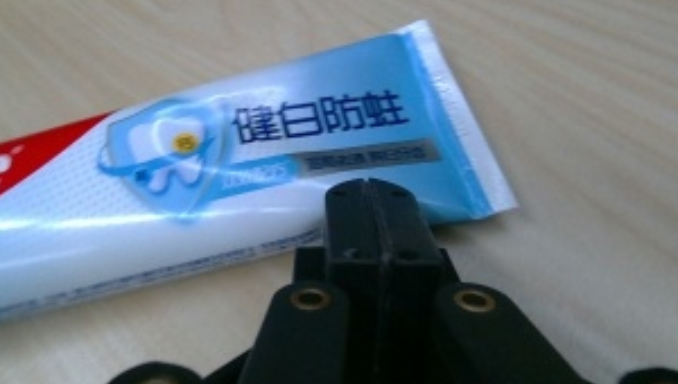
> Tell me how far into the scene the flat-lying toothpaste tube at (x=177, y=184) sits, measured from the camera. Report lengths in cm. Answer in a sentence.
Seen from the camera, the flat-lying toothpaste tube at (x=177, y=184) lies at a depth of 11.2 centimeters.
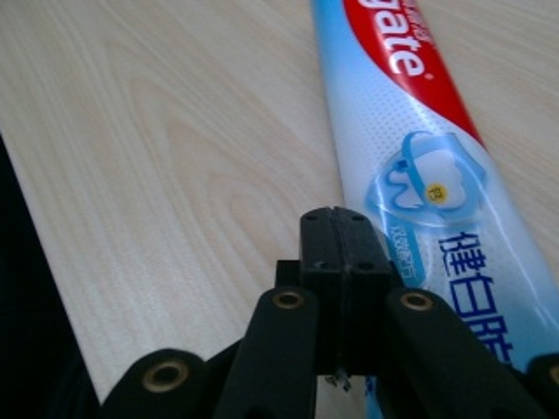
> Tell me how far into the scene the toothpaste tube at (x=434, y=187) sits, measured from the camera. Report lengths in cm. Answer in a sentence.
Seen from the camera, the toothpaste tube at (x=434, y=187) lies at a depth of 11.1 centimeters.
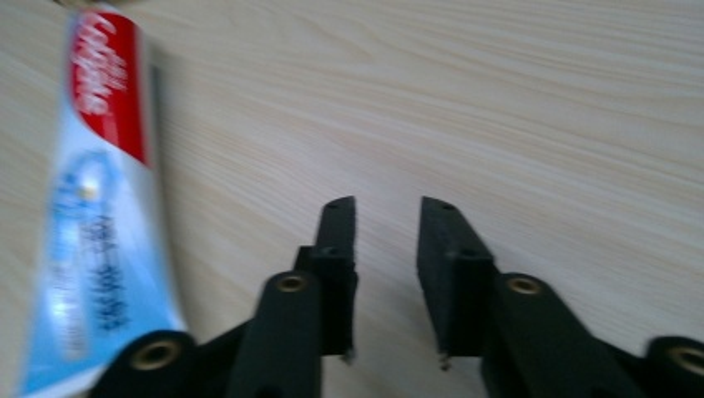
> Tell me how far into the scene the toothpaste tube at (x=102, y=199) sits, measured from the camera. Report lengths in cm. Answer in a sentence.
Seen from the camera, the toothpaste tube at (x=102, y=199) lies at a depth of 14.1 centimeters.
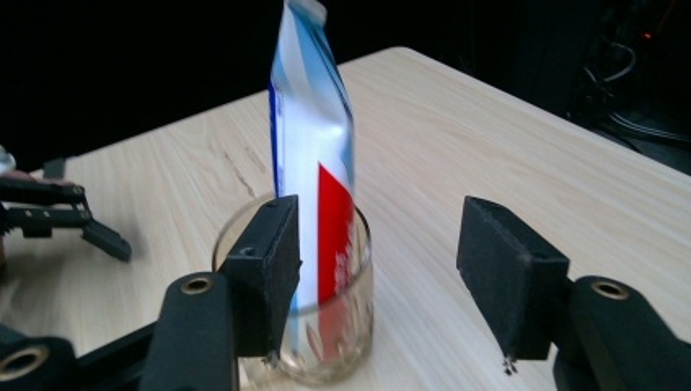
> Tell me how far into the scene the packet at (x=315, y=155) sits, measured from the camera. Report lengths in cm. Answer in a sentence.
Seen from the camera, the packet at (x=315, y=155) lies at a depth of 15.7 centimeters.
